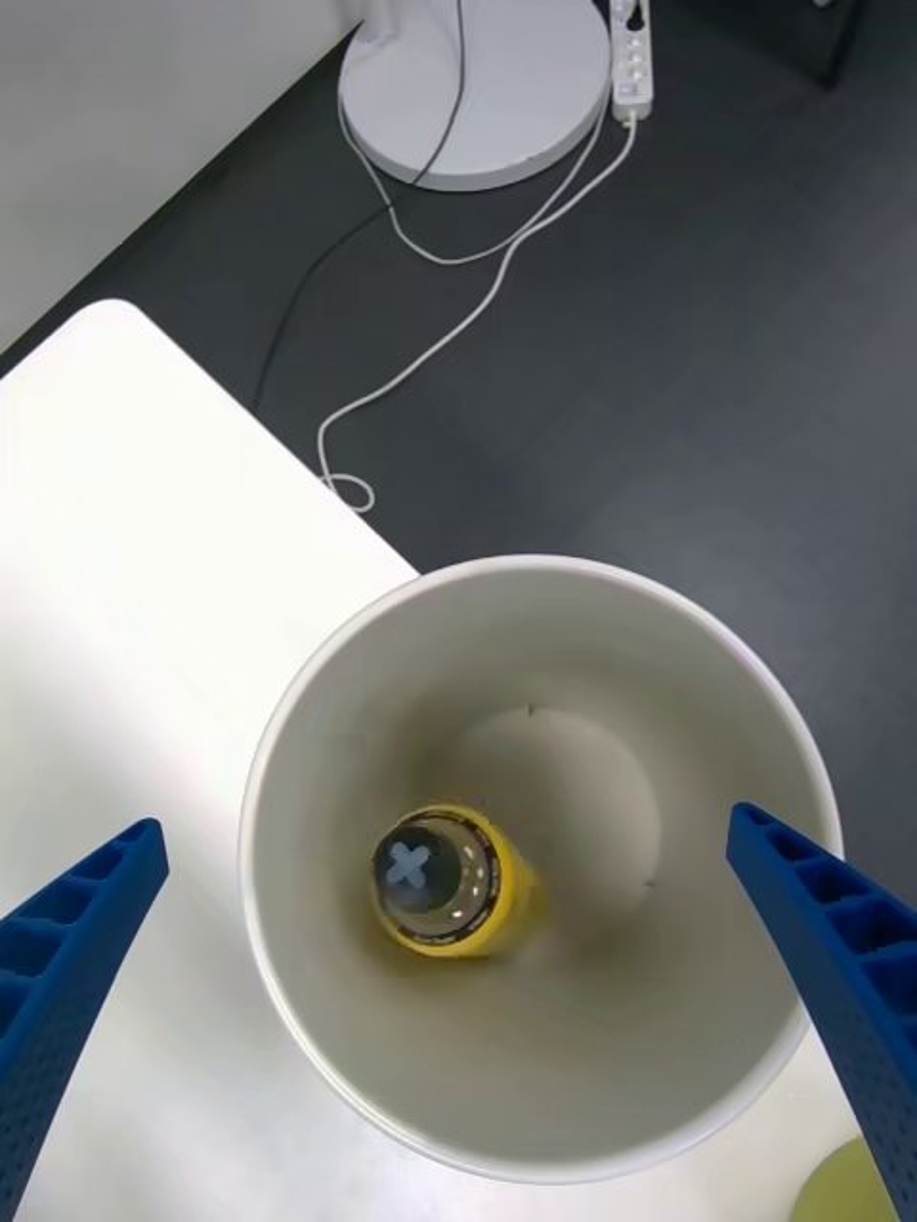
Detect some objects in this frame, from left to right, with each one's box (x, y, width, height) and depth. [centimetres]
- white bucket: [241, 558, 600, 624], 46.8 cm
- white round base: [340, 0, 269, 191], 154.7 cm
- white power strip: [609, 0, 44, 120], 154.9 cm

